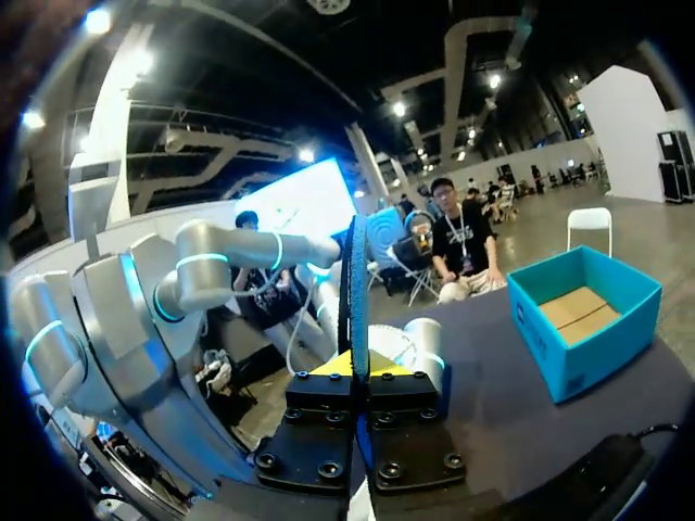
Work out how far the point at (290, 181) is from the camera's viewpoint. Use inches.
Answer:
70.5 in
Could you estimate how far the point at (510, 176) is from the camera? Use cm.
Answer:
559.8 cm
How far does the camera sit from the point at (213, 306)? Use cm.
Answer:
40.0 cm
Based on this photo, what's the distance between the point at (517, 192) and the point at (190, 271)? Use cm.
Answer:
770.3 cm
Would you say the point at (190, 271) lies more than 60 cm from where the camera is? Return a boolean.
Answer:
False
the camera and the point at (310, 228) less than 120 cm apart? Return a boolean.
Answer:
False
